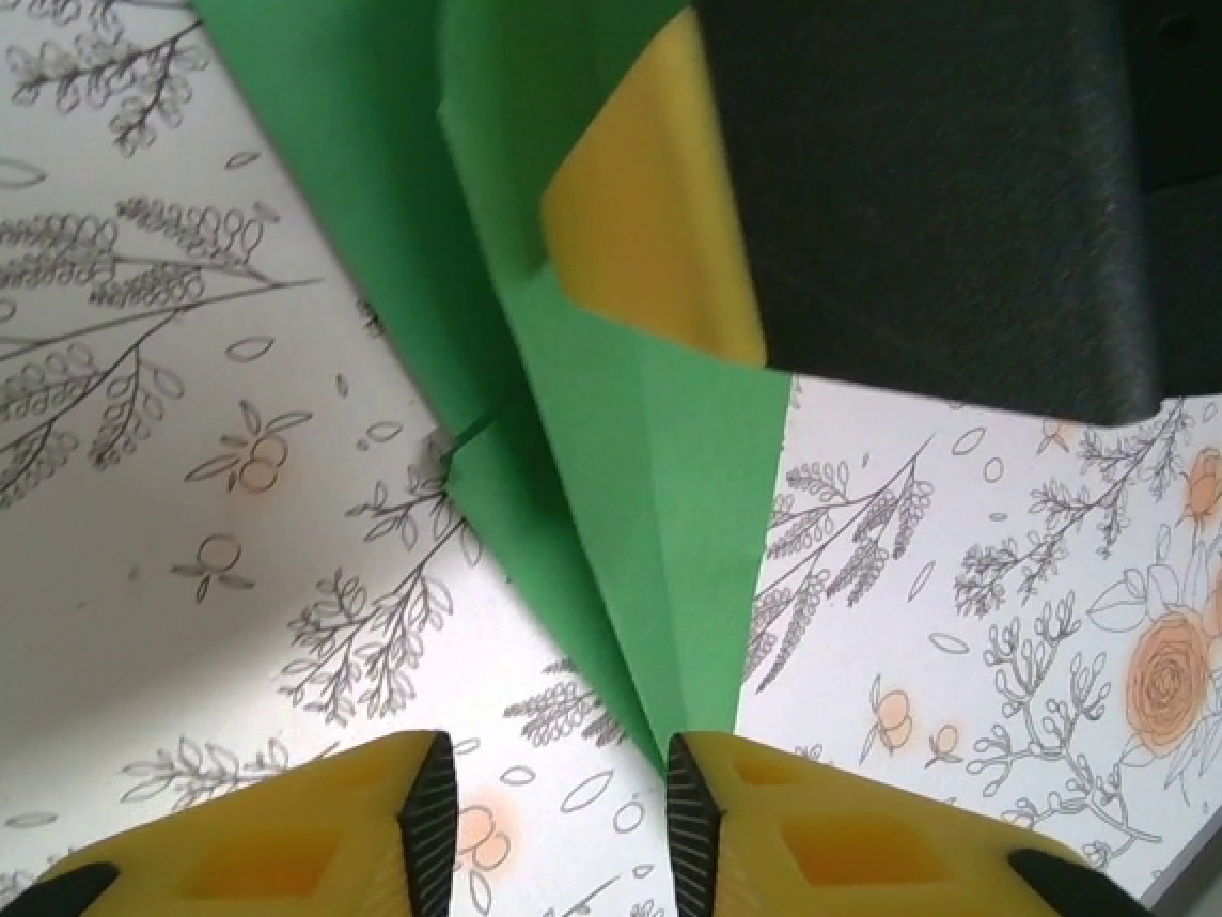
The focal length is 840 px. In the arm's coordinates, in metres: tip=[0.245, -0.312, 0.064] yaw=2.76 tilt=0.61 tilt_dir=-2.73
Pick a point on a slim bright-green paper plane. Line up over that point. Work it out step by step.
Slim bright-green paper plane: at (421, 88)
Going straight down, the gripper lands at: (427, 665)
Gap right in the image ≈ -0.001 m
Gap up in the image ≈ 0.092 m
Image right, in the arm's axes = (cos(yaw), sin(yaw)) = (cos(2.76), sin(2.76)) = (-0.928, 0.372)
Image up, in the arm's axes = (-sin(yaw), cos(yaw)) = (-0.372, -0.928)
Move = gap right · image right + gap up · image up = -0.001 · (-0.928, 0.372) + 0.092 · (-0.372, -0.928) = (-0.033, -0.086) m
New position = tip + move = (0.245, -0.312) + (-0.033, -0.086) = (0.212, -0.398) m
Distance to move = √((-0.033)² + (-0.086)²) = 0.092 m
Already lined up (within 0.02 m)? 0.092 ≥ 0.02, so no
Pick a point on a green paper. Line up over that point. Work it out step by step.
Green paper: at (663, 432)
Going straight down, the gripper lands at: (427, 665)
Gap right in the image ≈ 0.039 m
Gap up in the image ≈ 0.038 m
Image right, in the arm's axes = (cos(yaw), sin(yaw)) = (cos(2.76), sin(2.76)) = (-0.928, 0.372)
Image up, in the arm's axes = (-sin(yaw), cos(yaw)) = (-0.372, -0.928)
Move = gap right · image right + gap up · image up = 0.039 · (-0.928, 0.372) + 0.038 · (-0.372, -0.928) = (-0.050, -0.021) m
New position = tip + move = (0.245, -0.312) + (-0.050, -0.021) = (0.195, -0.333) m
Distance to move = √((-0.050)² + (-0.021)²) = 0.054 m
Already lined up (within 0.02 m)? 0.054 ≥ 0.02, so no
